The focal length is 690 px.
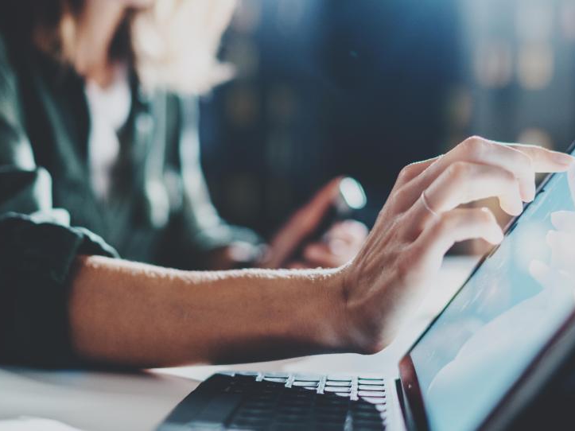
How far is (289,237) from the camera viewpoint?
114 centimetres

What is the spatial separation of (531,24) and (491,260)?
303 centimetres

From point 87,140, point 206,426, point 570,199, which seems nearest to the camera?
point 206,426

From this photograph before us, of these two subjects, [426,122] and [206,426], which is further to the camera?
[426,122]

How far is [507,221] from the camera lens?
675 mm

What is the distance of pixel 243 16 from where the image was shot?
3220 millimetres

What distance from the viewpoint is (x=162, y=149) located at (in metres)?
1.48

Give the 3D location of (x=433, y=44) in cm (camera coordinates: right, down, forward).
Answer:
(69, -81, 326)

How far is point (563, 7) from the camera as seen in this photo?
3.30 metres

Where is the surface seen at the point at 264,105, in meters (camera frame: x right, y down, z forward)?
(-0.11, -0.52, 3.26)

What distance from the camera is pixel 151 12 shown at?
56.0 inches

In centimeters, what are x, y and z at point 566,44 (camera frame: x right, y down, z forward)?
(134, -82, 330)

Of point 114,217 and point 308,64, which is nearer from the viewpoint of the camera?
point 114,217

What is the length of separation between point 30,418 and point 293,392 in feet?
0.65

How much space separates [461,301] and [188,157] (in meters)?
1.13

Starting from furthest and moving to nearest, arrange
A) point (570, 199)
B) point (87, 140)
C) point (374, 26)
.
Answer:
point (374, 26) > point (87, 140) > point (570, 199)

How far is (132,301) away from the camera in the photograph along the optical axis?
661 millimetres

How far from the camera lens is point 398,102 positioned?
3240 mm

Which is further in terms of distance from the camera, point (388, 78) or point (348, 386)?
point (388, 78)

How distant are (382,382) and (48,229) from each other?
13.8 inches

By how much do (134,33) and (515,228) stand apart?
966mm

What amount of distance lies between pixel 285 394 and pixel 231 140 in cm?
278

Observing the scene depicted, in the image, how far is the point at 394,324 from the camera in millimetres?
596
